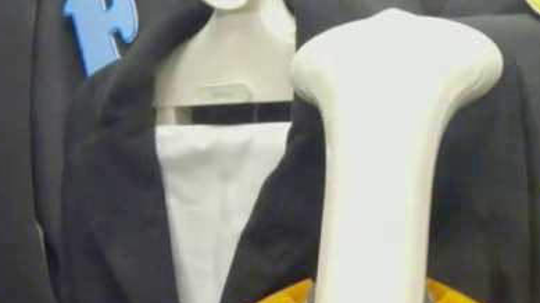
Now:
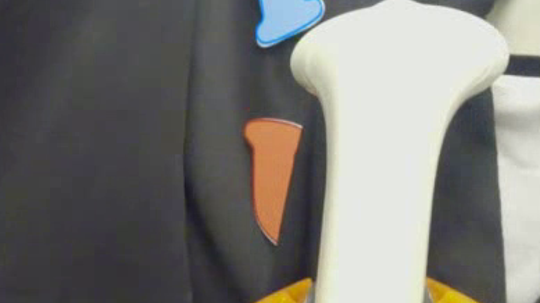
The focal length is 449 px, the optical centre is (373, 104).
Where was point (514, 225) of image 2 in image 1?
[182, 259]
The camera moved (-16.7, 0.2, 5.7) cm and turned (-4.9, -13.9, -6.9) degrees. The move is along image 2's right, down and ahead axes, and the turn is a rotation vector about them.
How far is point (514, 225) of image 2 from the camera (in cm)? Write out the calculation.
In image 1: (182, 259)
Lens distortion: too large to triangulate
Estimated depth: about 26.4 cm
